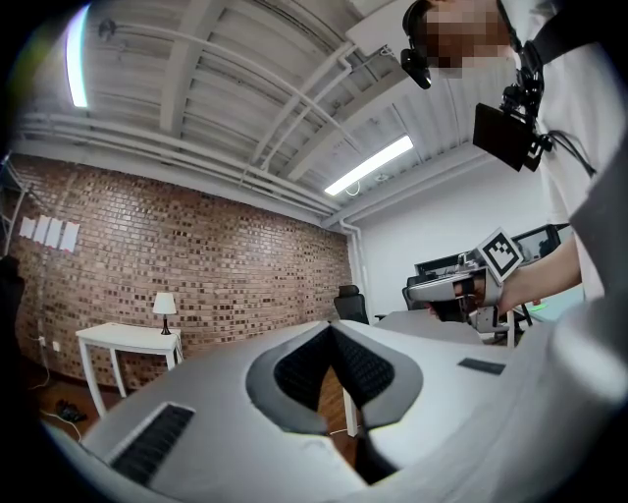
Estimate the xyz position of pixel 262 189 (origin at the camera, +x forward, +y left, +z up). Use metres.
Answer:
(1.944, 0.838, 0.849)

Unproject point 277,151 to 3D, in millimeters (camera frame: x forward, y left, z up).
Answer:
(1755, 598, 1314)

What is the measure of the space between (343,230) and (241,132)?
2.297 metres

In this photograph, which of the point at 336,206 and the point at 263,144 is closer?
the point at 263,144

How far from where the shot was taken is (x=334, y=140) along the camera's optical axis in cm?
140.9

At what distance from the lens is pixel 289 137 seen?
1.560 meters

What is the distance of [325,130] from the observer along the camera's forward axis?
139.5 centimetres

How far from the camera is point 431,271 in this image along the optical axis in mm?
2077

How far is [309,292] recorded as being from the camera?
2.279 metres

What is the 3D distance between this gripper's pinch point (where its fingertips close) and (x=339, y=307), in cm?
196.8

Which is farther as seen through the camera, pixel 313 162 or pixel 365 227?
pixel 365 227

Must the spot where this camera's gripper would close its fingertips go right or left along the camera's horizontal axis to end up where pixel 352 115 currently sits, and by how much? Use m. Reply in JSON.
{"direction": "right", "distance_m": 0.288}

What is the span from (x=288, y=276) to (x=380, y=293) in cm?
170.8

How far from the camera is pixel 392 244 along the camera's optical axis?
2583mm

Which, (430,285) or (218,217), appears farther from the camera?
(218,217)

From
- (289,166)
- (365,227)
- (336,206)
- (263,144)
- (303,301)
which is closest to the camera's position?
(263,144)

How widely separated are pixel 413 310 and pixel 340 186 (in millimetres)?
1708

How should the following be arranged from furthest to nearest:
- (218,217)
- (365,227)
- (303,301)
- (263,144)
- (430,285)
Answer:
(365,227) → (303,301) → (218,217) → (263,144) → (430,285)

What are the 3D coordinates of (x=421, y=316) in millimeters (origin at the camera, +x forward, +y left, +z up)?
(1146, -923, -631)

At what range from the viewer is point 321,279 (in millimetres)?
2540

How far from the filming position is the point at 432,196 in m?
2.134

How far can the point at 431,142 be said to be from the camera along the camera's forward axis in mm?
1612

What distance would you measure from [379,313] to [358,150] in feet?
9.082

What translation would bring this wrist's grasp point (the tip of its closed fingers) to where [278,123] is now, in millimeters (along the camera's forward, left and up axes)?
(1024, 420, 1250)

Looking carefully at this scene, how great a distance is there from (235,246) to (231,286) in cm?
48.9

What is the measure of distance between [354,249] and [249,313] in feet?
7.209

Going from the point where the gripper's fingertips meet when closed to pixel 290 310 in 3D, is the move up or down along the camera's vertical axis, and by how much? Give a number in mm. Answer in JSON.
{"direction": "down", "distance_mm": 822}
